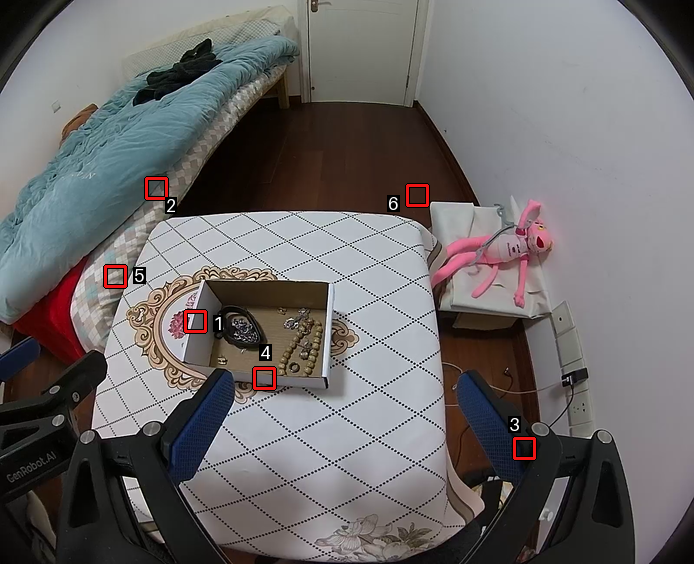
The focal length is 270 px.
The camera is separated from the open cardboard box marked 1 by 29.6 cm.
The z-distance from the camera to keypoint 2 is 51.1 cm.
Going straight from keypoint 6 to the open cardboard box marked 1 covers 113.0 cm.
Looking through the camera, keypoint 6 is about 116.3 cm away.
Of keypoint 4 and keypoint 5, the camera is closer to keypoint 4.
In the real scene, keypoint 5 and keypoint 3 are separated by 63.5 cm, point to point.
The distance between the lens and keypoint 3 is 5.4 cm.
